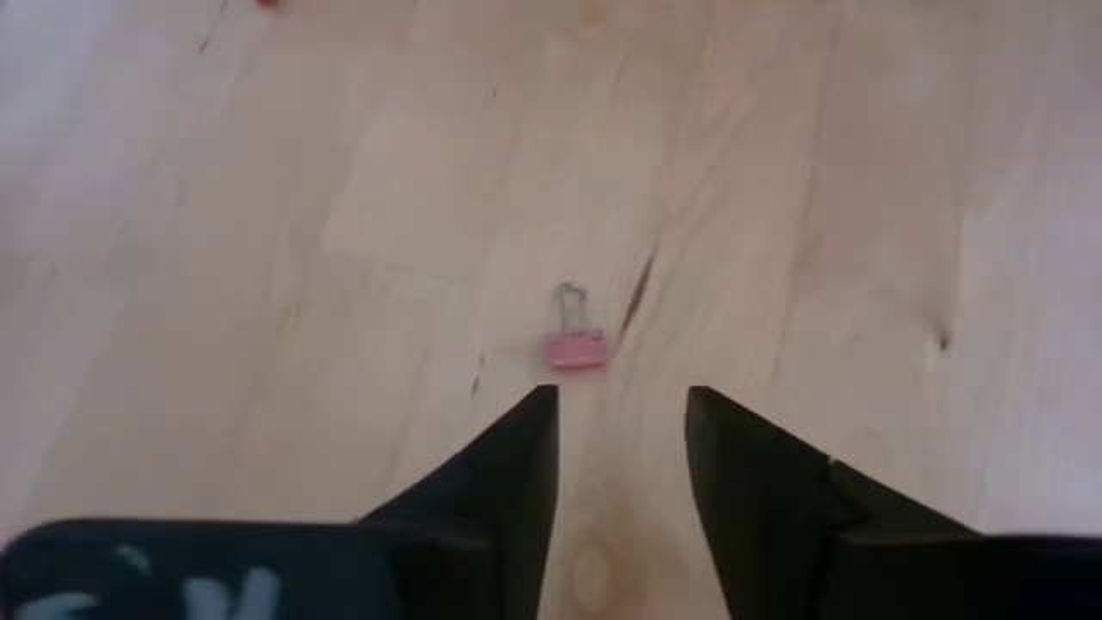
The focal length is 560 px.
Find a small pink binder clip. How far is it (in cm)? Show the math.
Location: (575, 345)
Edge pixels: (576, 285), (576, 367)
Apparent span = 367 - 285 = 82 px
Real span: about 2.5 cm
Depth = focal length * real span / apparent span = 560 * 2.5 / 82 = 17.1 cm
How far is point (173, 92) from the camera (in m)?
0.18
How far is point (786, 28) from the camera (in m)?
0.19
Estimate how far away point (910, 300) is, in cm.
16.5
